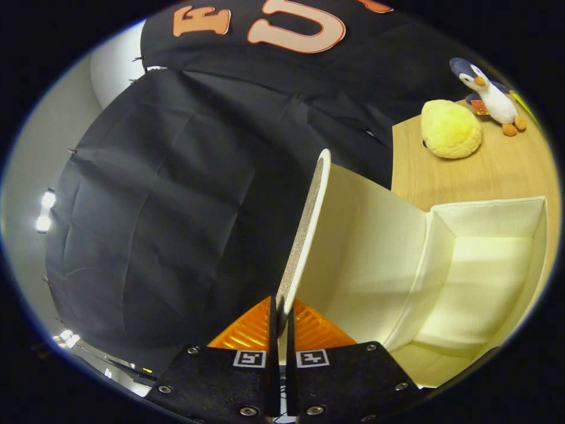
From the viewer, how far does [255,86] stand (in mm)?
725

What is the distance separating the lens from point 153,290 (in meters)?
0.628

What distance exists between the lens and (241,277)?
76.6cm

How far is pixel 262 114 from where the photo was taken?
79.4cm

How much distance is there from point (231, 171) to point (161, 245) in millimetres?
459

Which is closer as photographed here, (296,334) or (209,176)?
(296,334)

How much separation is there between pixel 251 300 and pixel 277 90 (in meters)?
1.114

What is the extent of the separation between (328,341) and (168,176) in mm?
830

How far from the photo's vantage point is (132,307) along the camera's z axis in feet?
1.886

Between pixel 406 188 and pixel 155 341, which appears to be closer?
pixel 406 188

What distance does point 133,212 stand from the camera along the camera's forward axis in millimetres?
635

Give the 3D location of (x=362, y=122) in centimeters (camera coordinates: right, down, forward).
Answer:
(37.8, -49.2, 76.9)

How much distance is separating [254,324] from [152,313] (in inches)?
34.70

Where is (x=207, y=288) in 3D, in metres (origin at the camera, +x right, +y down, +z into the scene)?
(-0.317, 0.366, 0.712)

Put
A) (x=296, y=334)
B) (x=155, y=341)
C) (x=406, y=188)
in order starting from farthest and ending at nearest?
(x=155, y=341), (x=406, y=188), (x=296, y=334)

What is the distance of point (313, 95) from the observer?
2.362 ft

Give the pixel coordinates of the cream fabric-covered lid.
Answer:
(309, 229)

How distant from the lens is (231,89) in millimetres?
730
